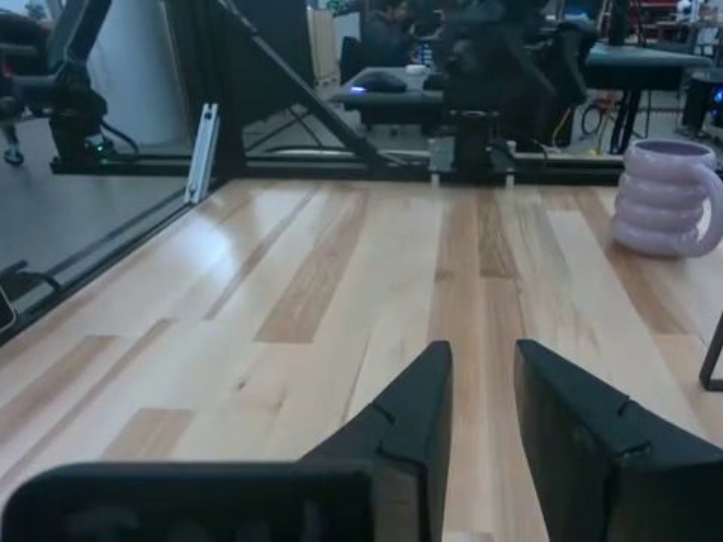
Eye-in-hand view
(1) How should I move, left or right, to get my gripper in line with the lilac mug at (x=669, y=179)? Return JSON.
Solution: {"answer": "right"}
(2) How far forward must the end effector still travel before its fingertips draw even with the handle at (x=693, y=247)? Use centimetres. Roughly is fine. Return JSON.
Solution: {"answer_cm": 35}
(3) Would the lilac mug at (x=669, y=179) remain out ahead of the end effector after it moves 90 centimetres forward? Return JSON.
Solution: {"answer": false}
